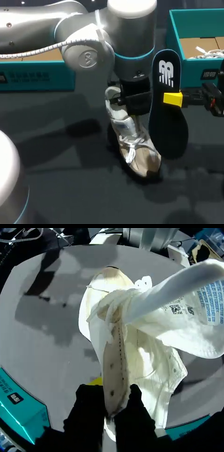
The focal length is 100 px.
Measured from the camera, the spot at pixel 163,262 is 22.2 centimetres away.
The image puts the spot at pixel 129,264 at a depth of 22.7 centimetres.
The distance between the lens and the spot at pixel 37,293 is 23.9 centimetres.
